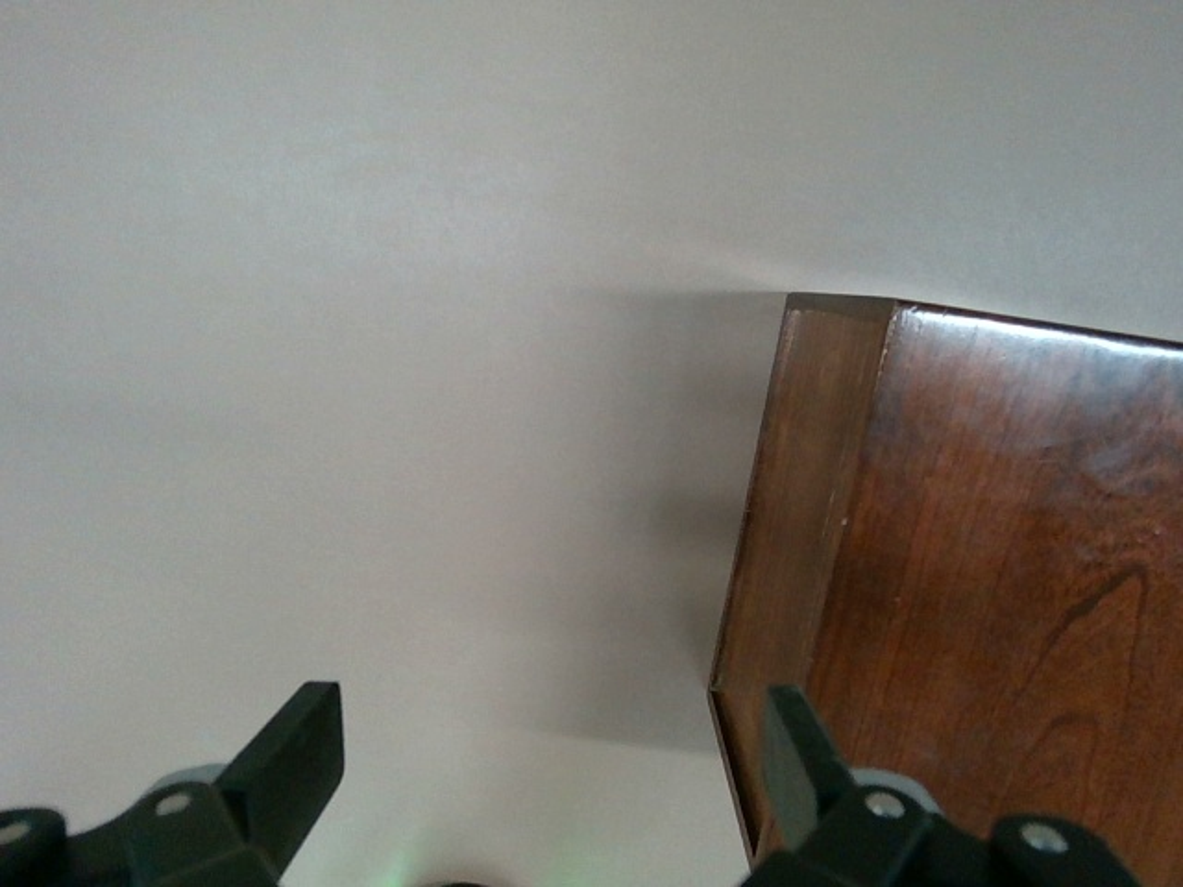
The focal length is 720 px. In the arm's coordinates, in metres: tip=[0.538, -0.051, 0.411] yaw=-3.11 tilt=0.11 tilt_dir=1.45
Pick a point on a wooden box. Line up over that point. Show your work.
Wooden box: pixel (978, 592)
Spot straight below the gripper: (592, 429)
Offset right in the picture ≈ 0.208 m
Offset up in the picture ≈ -0.057 m
Picture right, in the arm's axes = (cos(yaw), sin(yaw)) = (cos(-3.11), sin(-3.11)) = (-1.000, -0.032)
Picture up, in the arm's axes = (-sin(yaw), cos(yaw)) = (0.032, -1.000)
Move = offset right · picture right + offset up · picture up = 0.208 · (-1.000, -0.032) + (-0.057) · (0.032, -1.000) = (-0.210, 0.050) m
Target = tip + move = (0.538, -0.051) + (-0.210, 0.050) = (0.328, -0.001) m
Length of the move = √((-0.210)² + 0.050²) = 0.216 m
Lined up to begin with (within 0.02 m)? 0.216 ≥ 0.02, so no
